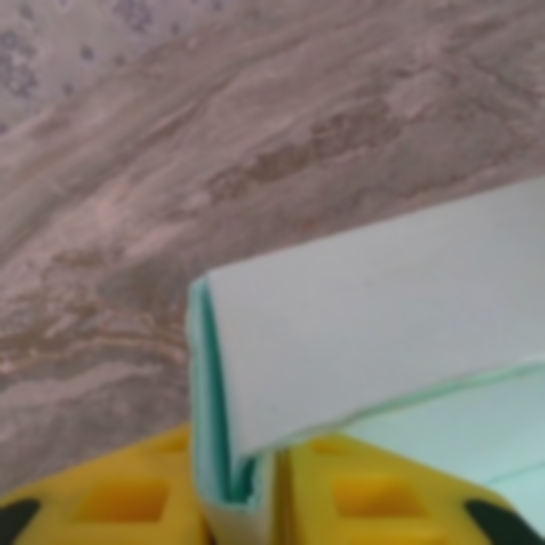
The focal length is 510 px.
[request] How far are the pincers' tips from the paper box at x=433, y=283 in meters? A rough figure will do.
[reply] approx. 0.05 m
